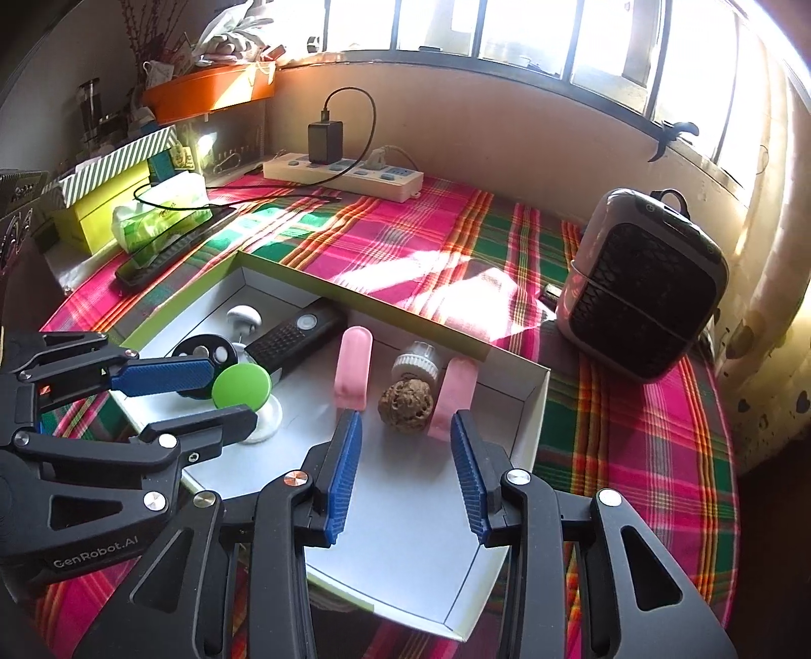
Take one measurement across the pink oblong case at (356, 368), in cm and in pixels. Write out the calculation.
Physical size ≈ 1.8 cm
Opposite edges: (336, 366), (369, 370)
Size in pixels = √((369 − 336)² + (370 − 366)²) = 33 px
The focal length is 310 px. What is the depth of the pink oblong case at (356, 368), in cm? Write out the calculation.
Depth = focal length × physical size ÷ size in pixels = 310 × 1.8 ÷ 33 = 16.9 cm
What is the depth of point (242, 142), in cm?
44.2
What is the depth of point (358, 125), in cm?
44.7
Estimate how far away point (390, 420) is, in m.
0.16
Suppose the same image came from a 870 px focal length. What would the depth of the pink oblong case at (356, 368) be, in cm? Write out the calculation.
Depth = focal length × physical size ÷ size in pixels = 870 × 1.8 ÷ 33 = 47.5 cm
